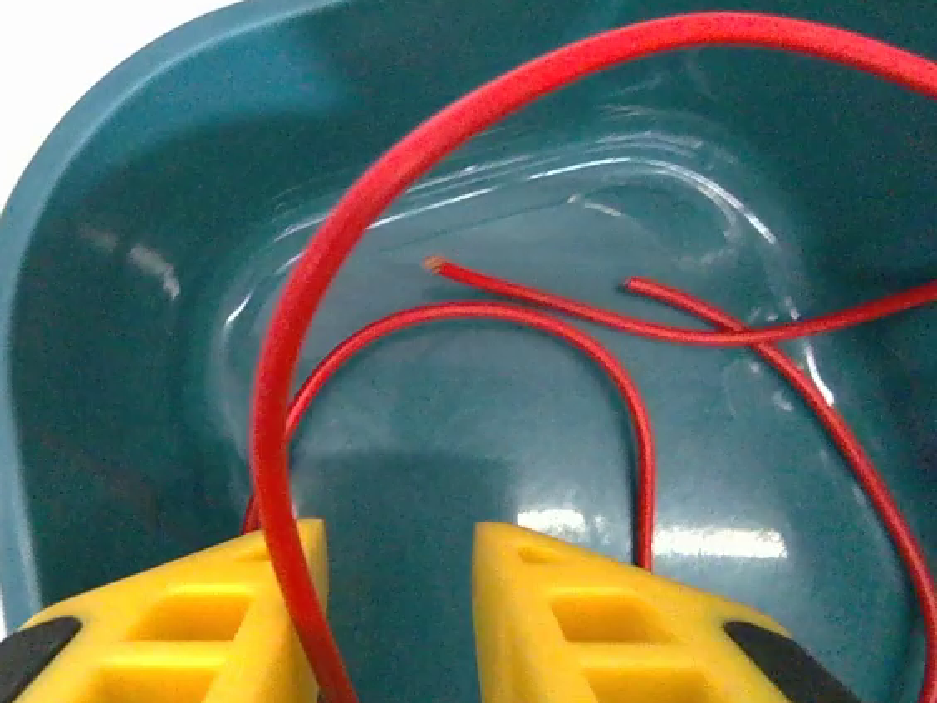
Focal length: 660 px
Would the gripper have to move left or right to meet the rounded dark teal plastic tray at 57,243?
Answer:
Left.
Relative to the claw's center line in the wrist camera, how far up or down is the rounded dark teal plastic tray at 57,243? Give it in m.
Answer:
0.041 metres up.
